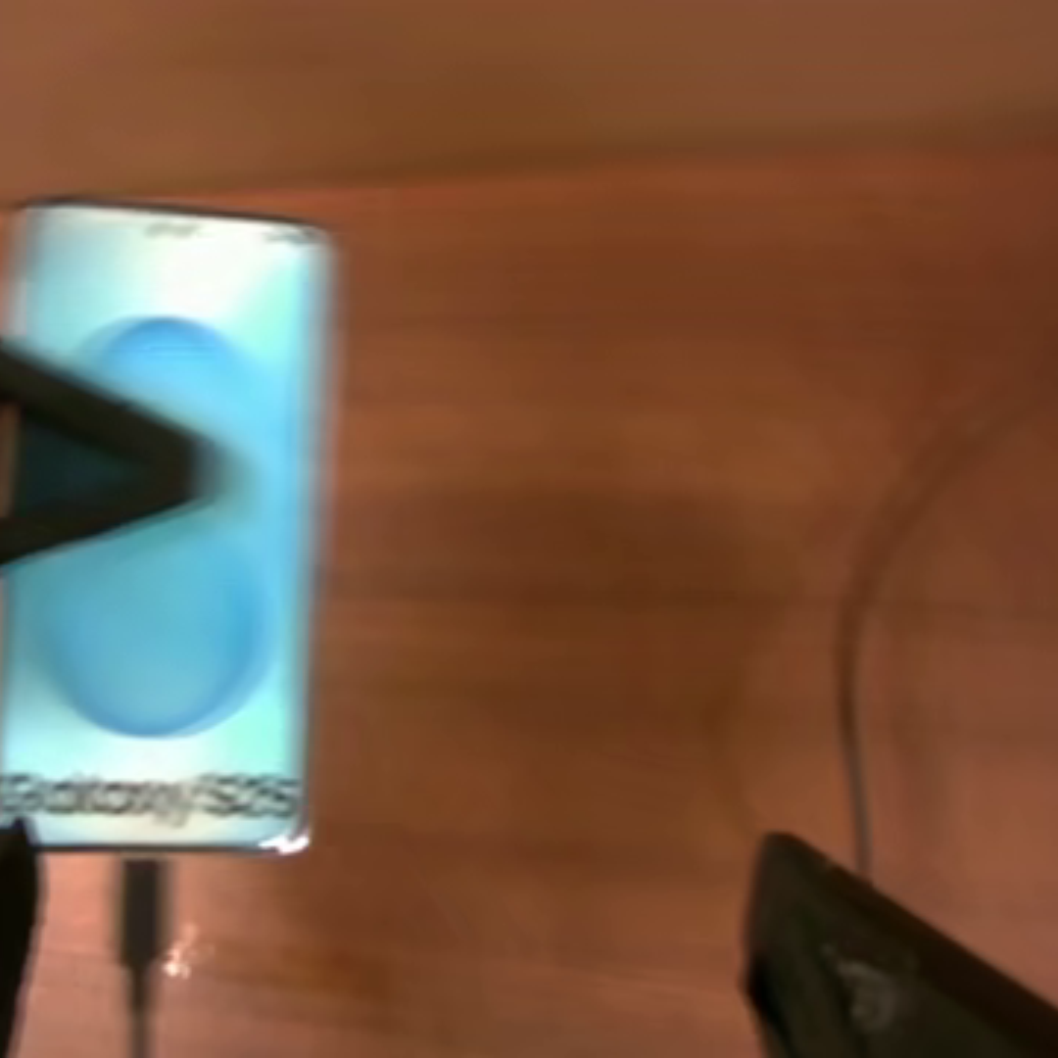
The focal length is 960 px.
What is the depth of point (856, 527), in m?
0.388
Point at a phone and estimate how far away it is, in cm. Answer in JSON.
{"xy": [171, 530], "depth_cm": 20.6}
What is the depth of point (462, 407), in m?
0.446
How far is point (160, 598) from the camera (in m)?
0.205
